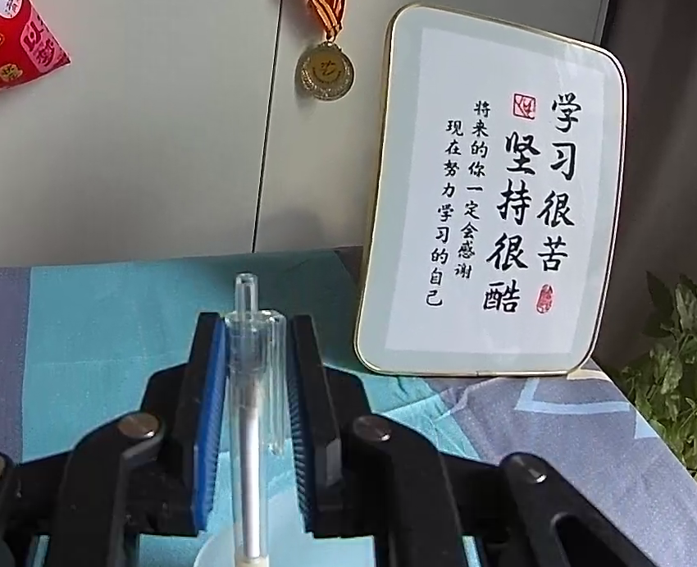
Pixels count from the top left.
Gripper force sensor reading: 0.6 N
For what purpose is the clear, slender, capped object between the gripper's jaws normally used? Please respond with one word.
Writing
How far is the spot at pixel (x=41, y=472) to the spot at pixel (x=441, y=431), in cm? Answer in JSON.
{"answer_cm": 26.6}
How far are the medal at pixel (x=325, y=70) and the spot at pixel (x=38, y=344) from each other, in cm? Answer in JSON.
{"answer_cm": 42.5}
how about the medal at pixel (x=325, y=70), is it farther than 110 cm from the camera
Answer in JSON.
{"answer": false}
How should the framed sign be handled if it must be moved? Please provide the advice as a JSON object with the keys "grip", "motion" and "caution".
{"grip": "hold the frame by its edges", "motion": "lift slowly and keep it upright", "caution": "avoid scratching or pressing on the front surface"}
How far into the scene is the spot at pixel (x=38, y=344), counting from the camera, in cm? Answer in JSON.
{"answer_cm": 28.1}
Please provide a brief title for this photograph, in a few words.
Robot Gripper Before Framed Calligraphy
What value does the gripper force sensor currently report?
The gripper force sensor reports 0.6 N.
